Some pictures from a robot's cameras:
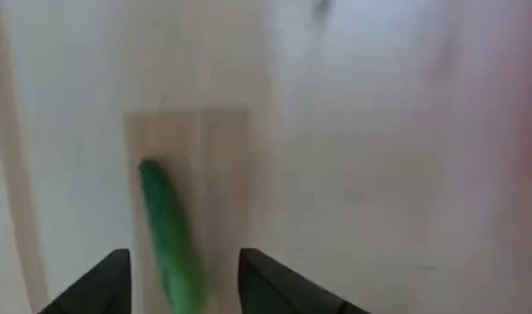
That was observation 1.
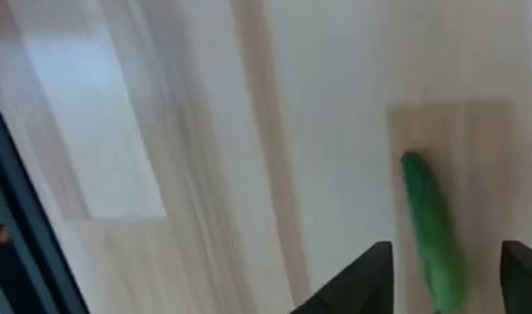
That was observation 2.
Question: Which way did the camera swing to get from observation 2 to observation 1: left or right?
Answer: Right.

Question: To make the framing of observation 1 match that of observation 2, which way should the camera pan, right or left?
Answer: Left.

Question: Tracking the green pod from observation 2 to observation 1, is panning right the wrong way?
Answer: Yes.

